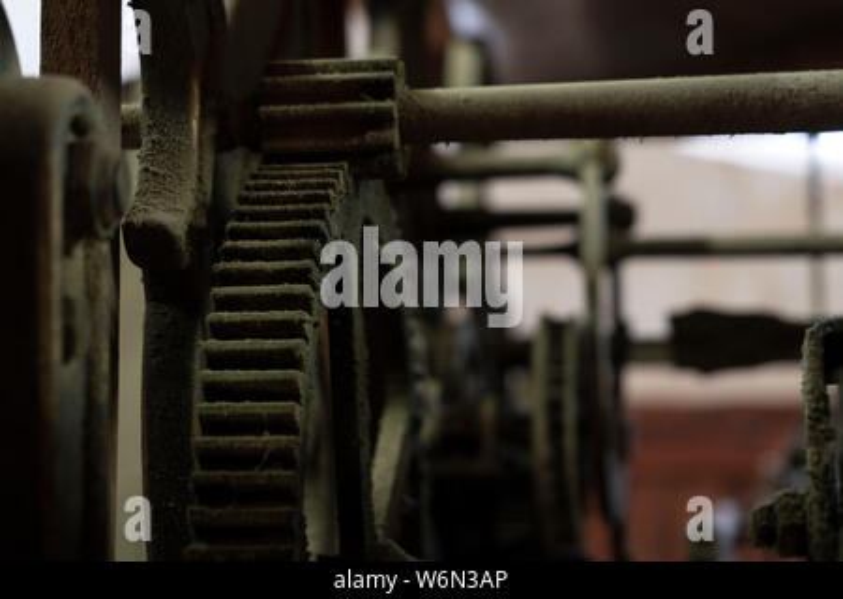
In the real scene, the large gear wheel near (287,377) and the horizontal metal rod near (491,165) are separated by 466 mm, point to point.
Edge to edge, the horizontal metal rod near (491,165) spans 12 mm.
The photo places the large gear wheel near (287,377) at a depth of 534 mm.
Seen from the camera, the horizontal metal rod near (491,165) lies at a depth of 985 mm.
